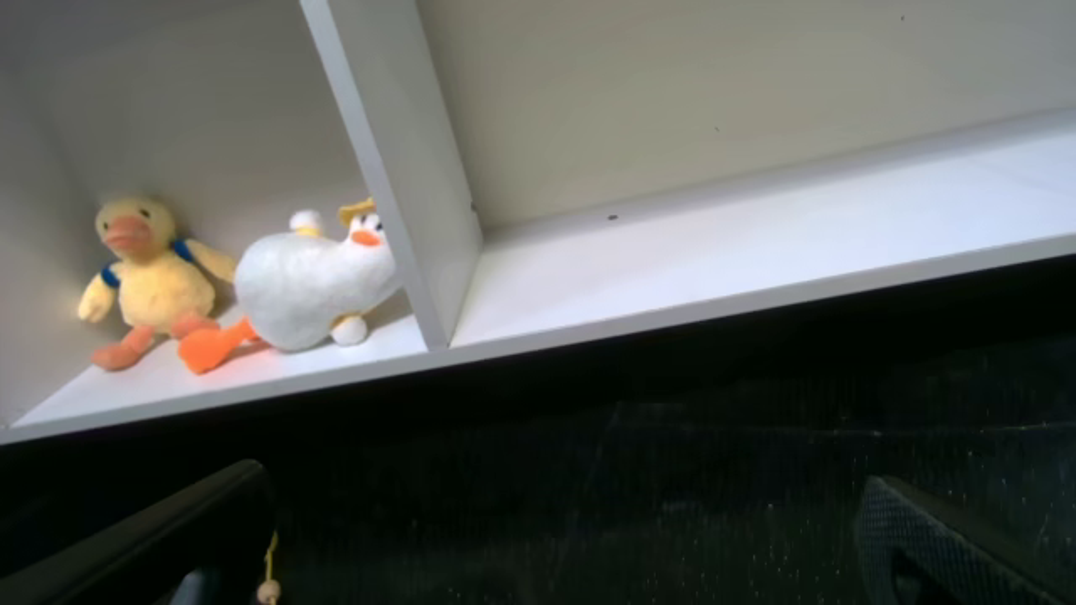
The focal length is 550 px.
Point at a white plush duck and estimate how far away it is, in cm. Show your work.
Pixel: (303, 289)
Edges: (274, 235), (295, 350)
Size in pixels = sqrt((295 - 274)**2 + (350 - 235)**2) = 117 px
Actual size ~ 7.5 cm
Distance from the camera = focal length * actual size / size in pixels = 550 * 7.5 / 117 = 35.3 cm
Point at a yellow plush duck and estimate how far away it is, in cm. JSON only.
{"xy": [148, 274], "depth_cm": 41.9}
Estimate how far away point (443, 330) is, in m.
0.32
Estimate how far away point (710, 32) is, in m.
0.43
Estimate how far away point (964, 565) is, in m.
0.06
